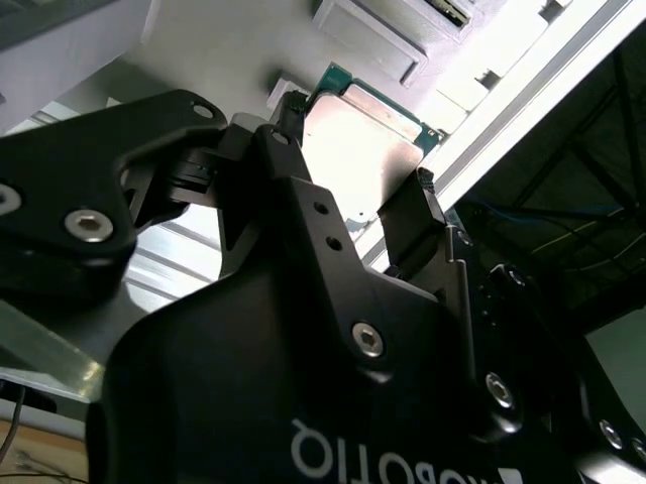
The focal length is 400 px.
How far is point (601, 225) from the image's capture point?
1.267m

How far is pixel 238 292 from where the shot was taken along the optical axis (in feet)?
0.243

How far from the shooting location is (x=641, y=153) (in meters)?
1.106

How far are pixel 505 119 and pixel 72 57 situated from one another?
0.709 feet

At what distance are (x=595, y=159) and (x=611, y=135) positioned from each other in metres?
0.094

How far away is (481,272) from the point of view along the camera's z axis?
4.38 inches

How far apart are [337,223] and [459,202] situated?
3.928 ft

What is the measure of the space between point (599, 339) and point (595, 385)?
1.291 metres

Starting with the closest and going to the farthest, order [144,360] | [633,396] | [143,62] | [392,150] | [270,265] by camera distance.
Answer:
[144,360]
[270,265]
[392,150]
[143,62]
[633,396]

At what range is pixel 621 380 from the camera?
1.052 metres

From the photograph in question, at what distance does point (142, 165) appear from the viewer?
0.088 meters

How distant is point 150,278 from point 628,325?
4.087 ft

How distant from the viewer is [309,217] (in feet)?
0.287

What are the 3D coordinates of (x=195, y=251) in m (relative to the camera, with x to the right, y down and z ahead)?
(-0.096, 0.008, 0.305)

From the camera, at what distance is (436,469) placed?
66mm

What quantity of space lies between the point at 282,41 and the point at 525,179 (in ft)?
3.717

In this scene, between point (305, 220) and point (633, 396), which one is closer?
point (305, 220)

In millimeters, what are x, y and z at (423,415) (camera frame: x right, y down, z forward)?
(19, 32, 72)

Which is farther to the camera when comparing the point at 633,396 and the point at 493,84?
the point at 633,396

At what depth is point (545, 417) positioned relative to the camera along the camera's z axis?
9.6 cm

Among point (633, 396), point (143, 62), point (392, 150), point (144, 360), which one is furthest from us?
point (633, 396)

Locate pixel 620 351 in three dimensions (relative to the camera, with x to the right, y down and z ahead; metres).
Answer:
(0.815, 0.302, 1.075)
